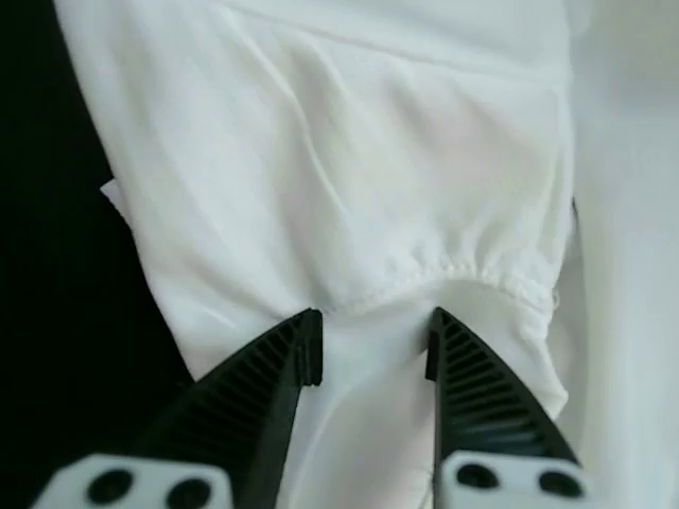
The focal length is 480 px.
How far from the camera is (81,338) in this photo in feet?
0.535

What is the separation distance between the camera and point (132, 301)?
162 mm

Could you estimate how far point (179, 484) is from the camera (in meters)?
0.074

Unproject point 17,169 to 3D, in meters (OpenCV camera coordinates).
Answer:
(-0.103, -0.025, 0.157)

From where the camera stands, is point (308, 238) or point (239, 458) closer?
point (239, 458)

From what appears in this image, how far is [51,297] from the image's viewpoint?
162 millimetres

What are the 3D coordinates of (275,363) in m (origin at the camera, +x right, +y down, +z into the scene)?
(-0.014, 0.027, 0.113)

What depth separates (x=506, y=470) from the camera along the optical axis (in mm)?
77

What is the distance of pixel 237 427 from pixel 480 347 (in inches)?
2.35

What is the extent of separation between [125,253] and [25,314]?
4.1 cm

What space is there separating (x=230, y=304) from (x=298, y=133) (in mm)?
56

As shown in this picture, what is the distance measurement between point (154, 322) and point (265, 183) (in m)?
0.061

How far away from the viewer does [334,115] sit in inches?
5.66

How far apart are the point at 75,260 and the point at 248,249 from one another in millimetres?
62

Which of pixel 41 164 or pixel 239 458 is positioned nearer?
pixel 239 458

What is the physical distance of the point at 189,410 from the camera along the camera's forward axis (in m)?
0.094

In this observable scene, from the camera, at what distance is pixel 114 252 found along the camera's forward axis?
15.9 cm

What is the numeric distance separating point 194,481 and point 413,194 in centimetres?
10.3

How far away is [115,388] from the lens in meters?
0.165

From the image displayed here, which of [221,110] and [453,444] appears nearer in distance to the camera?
[453,444]

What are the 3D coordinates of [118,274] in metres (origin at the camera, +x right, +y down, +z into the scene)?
(-0.072, 0.009, 0.160)
